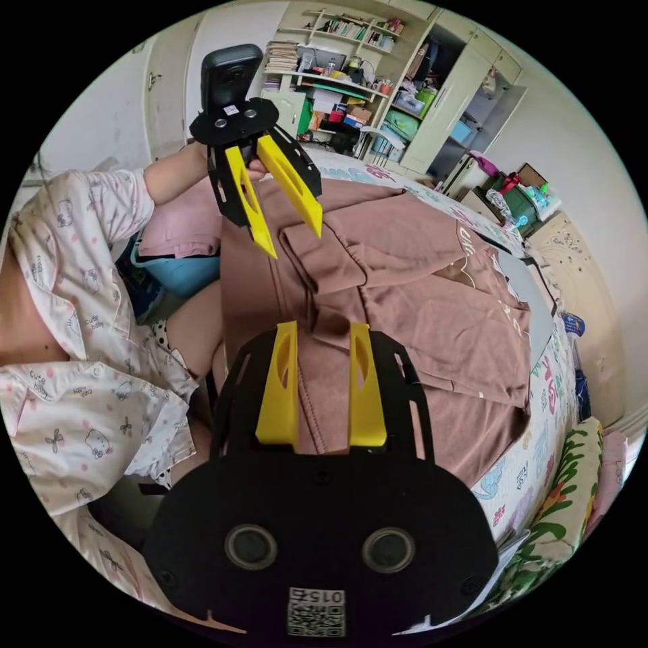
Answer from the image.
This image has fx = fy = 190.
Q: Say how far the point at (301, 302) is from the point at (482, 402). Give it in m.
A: 0.334 m
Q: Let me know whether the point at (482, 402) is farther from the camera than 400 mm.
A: no
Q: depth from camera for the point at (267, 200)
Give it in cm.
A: 30.8 cm
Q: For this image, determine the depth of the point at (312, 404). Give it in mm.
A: 190 mm
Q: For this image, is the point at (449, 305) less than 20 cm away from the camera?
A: no
